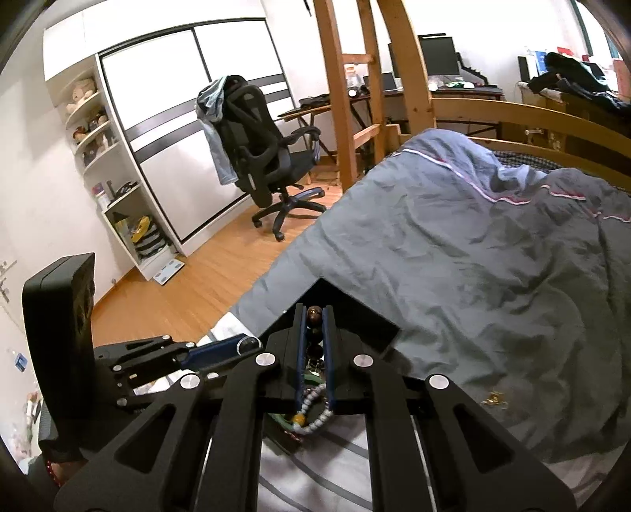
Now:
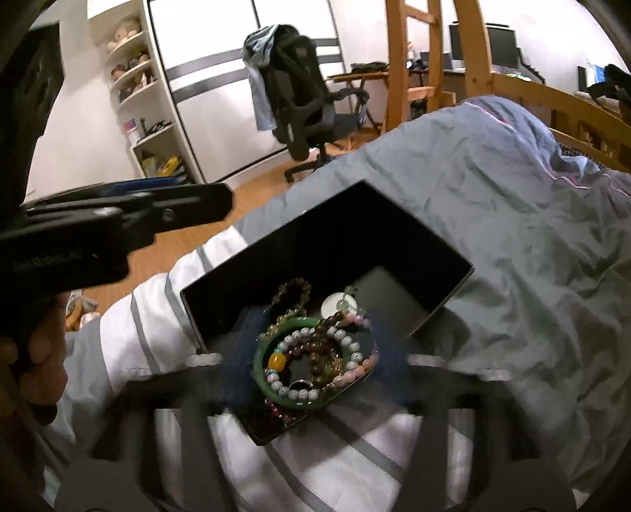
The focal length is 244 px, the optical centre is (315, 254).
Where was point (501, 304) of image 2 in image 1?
[435, 341]
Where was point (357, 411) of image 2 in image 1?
[344, 427]
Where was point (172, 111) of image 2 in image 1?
[136, 172]
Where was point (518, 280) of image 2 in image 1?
[447, 322]
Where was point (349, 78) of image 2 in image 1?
[299, 114]
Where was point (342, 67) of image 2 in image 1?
[291, 103]
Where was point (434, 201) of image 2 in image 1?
[379, 268]
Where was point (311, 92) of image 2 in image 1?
[265, 140]
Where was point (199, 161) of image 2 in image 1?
[170, 218]
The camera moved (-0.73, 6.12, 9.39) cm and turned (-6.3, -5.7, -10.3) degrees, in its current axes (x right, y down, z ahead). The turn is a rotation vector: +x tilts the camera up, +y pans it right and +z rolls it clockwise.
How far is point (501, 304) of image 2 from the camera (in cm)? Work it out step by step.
In image 1: (435, 341)
Lens distortion: too large to triangulate
Depth by eye ≈ 16.0 cm
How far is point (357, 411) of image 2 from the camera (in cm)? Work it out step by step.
In image 1: (344, 427)
Lens distortion: too large to triangulate
Depth by eye ≈ 14.3 cm
